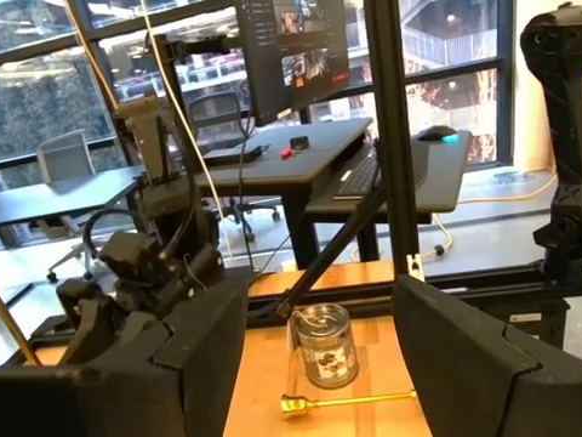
Estimate the real-world distance between the surface at [461, 174] and the surface at [34, 171].
377.2 cm
The surface at [184, 225] — depth?
42.7 cm
Estimate the distance between the camera and the surface at [27, 109].
337.6 cm
What's the camera's distance to the surface at [564, 80]?
51.3 cm
Depth to the surface at [34, 171], please.
352.4 cm
farther from camera: the surface at [461, 174] or the surface at [275, 159]?
the surface at [275, 159]
How far are the surface at [229, 176] and the surface at [184, 225] from each other?
70.2 cm
